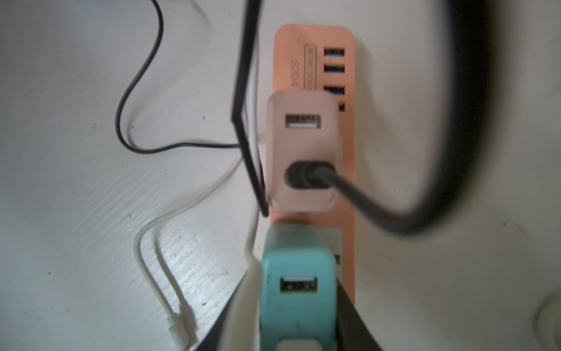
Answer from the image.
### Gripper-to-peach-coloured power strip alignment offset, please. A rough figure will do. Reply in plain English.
1 inch to the right and 4 inches up, roughly.

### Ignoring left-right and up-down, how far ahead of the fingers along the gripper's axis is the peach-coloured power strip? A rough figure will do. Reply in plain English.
The peach-coloured power strip is 3 inches ahead.

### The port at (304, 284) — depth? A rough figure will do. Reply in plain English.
I'd estimate 3 inches.

